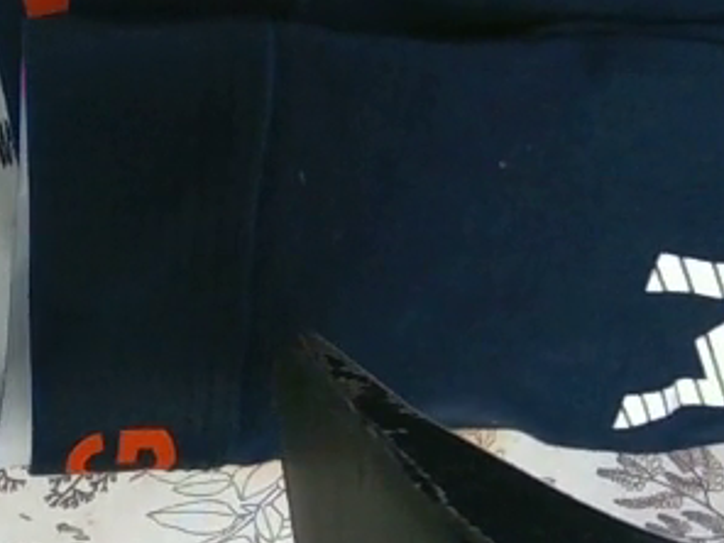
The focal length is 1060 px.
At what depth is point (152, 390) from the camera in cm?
15.4

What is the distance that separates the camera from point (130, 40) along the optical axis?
13.1cm

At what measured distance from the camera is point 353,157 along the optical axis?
0.15 m

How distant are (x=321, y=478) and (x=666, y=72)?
0.08 meters

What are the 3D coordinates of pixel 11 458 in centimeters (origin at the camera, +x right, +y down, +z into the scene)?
(-5.2, 2.8, 15.2)

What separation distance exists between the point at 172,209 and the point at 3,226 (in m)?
0.03

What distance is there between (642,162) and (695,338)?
38 millimetres

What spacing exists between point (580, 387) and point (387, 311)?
0.137 feet

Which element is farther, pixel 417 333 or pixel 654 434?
pixel 654 434

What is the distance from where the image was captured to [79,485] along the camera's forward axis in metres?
0.19

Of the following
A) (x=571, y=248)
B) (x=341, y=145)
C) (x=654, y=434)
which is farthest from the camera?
(x=654, y=434)

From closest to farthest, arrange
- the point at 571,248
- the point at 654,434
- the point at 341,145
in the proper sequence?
the point at 341,145 < the point at 571,248 < the point at 654,434

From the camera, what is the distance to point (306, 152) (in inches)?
5.80

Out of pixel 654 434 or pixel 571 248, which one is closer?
pixel 571 248

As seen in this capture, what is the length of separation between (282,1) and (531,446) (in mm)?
122

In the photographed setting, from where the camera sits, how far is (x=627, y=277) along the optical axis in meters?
0.18

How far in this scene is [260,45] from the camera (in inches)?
5.42

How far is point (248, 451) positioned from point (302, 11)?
0.07 meters

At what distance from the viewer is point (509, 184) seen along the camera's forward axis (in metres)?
0.16

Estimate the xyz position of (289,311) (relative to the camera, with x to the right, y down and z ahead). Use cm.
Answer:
(-1.1, 0.6, 15.7)

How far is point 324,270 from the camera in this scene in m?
0.16

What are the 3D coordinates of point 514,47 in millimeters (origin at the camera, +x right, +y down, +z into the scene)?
(20, -31, 154)
